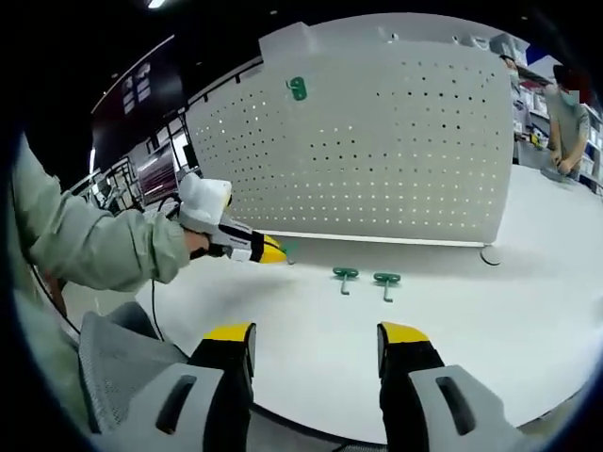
Q1. point x=276, y=376 further from lens than point x=384, y=186
(A) No
(B) Yes
A1. (A)

Q2. point x=203, y=88 further from lens than point x=268, y=271
(A) Yes
(B) No
A2. (A)

Q3. point x=325, y=92 further from lens than point x=271, y=272
(A) No
(B) Yes
A3. (A)

Q4. Depth reading at point x=354, y=329?
(A) 9.7 inches
(B) 4.5 inches
A4. (A)

